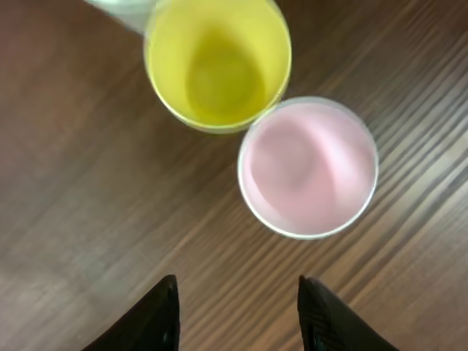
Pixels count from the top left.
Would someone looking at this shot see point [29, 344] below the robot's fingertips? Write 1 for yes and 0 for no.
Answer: 1.
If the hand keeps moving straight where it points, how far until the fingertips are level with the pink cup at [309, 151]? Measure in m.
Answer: The approach depth from the fingertips to the pink cup at [309, 151] is about 0.17 m.
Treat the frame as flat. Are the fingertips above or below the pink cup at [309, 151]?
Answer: The fingertips appear below the pink cup at [309, 151] in the frame.
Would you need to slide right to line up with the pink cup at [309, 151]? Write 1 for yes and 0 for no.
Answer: 1
